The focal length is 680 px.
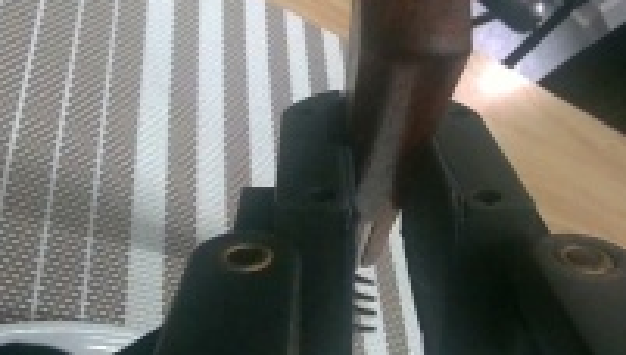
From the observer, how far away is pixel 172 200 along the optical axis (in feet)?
0.71

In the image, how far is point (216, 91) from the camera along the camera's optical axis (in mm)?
254

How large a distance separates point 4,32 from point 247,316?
177 millimetres

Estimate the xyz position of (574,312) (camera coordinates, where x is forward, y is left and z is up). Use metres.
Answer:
(0.063, -0.024, -0.012)

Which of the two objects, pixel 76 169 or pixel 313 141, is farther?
pixel 76 169

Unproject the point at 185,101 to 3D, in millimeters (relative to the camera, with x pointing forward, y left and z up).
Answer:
(241, 46, 28)

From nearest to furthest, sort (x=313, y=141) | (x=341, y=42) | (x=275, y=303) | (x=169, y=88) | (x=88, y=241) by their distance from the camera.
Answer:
(x=275, y=303), (x=313, y=141), (x=88, y=241), (x=169, y=88), (x=341, y=42)

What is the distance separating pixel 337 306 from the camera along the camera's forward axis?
0.08 m

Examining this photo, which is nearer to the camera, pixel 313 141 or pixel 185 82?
pixel 313 141

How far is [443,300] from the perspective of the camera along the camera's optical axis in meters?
0.08

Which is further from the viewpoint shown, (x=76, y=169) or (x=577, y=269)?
(x=76, y=169)

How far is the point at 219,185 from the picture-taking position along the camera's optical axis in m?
0.23

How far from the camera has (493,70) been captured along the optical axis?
0.44 m

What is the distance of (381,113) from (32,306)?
0.13 meters

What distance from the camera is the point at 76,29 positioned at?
22.4cm

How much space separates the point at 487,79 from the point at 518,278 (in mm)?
370

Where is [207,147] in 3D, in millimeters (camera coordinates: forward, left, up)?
(238, 37, 11)

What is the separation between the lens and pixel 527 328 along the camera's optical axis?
0.07 m

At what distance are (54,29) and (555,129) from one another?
13.67 inches

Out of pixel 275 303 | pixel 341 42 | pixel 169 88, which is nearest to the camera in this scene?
pixel 275 303

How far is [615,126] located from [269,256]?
1.66 m

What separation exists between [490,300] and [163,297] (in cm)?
13.9

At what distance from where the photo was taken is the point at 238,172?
0.793ft
